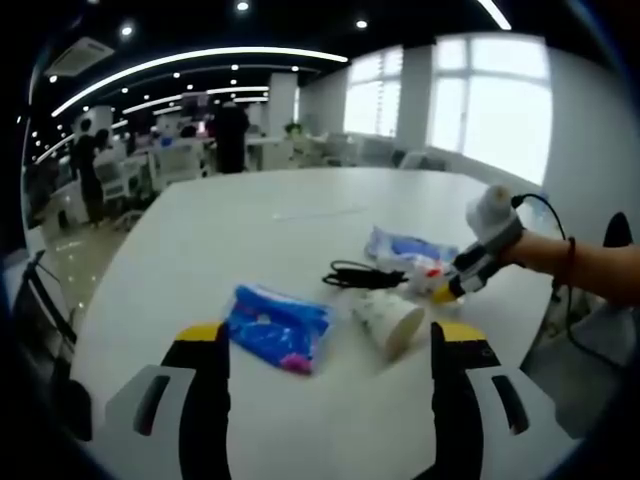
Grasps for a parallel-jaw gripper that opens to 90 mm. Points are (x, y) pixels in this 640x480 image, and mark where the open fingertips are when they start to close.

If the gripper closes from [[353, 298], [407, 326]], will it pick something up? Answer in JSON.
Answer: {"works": false, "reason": "finger_hits_object"}

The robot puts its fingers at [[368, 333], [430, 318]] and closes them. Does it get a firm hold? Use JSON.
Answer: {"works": true}

